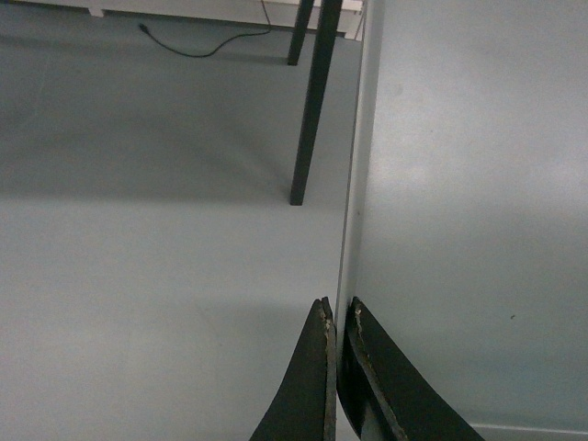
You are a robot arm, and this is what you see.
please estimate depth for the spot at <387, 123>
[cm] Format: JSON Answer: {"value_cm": 10.4}
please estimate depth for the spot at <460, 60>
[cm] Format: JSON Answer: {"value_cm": 11.8}
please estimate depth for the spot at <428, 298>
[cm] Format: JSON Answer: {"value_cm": 10.4}
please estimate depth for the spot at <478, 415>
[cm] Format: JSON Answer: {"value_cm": 10.6}
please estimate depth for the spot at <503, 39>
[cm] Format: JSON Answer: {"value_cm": 12.2}
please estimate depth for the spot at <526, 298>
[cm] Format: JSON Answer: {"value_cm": 10.8}
